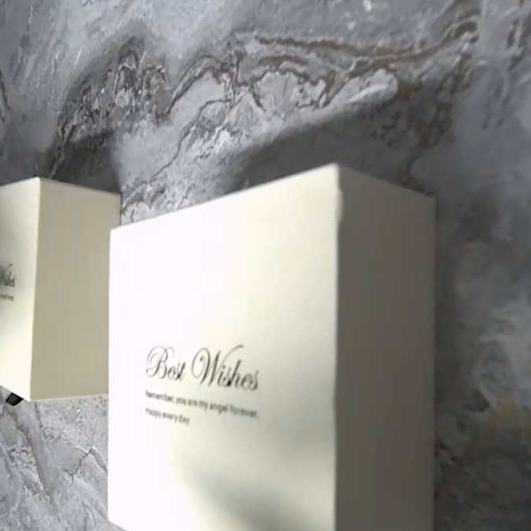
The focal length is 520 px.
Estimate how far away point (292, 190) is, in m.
0.101
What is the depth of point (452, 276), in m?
0.111
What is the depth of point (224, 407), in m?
0.113
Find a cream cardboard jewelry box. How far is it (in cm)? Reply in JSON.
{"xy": [270, 327], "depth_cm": 10.3}
